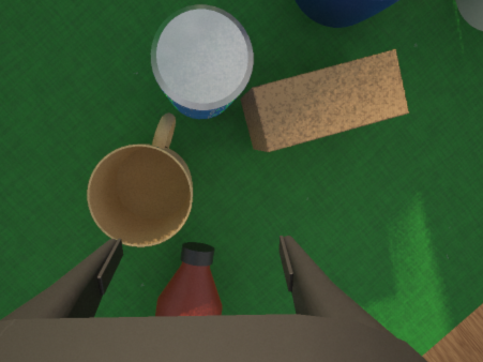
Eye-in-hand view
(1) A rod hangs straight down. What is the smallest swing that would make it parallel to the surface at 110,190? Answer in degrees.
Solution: 2
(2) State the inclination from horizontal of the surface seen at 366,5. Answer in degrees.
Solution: 89
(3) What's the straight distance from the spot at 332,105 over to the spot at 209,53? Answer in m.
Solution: 0.107
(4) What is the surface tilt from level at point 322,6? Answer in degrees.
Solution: 87
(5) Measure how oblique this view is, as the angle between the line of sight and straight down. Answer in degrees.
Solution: 9
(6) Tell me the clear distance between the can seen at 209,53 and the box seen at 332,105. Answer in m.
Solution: 0.007
